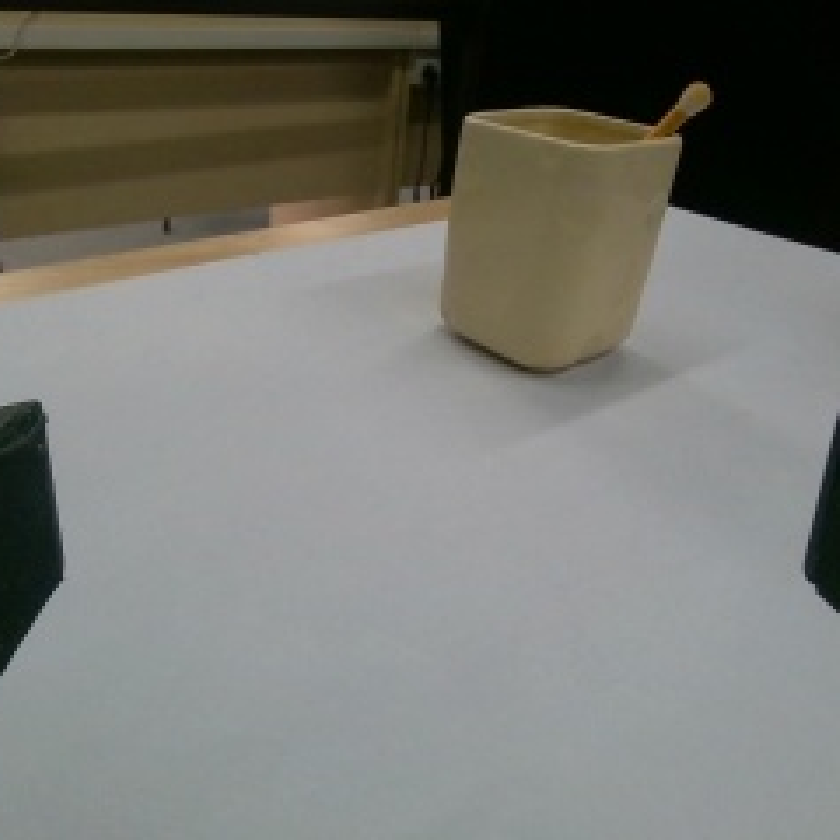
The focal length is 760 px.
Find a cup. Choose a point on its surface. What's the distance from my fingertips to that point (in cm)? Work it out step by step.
Where the fingertips would meet: at (421, 433), depth ≈ 11.2 cm
Cup: at (561, 187), depth ≈ 32.9 cm
Ahead = object depth − fingertip depth = 32.9 − 11.2 = 21.7 cm
Right of the fingertips ≈ 8.0 cm
Down from the fingertips ≈ -10.3 cm
Straight-line distance = √(ahead² + right² + down²) = √(21.7² + 8.0² + (-10.3)²) = 25.3 cm
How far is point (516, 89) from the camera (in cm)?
145.6
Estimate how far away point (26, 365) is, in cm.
35.6
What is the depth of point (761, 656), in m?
0.230
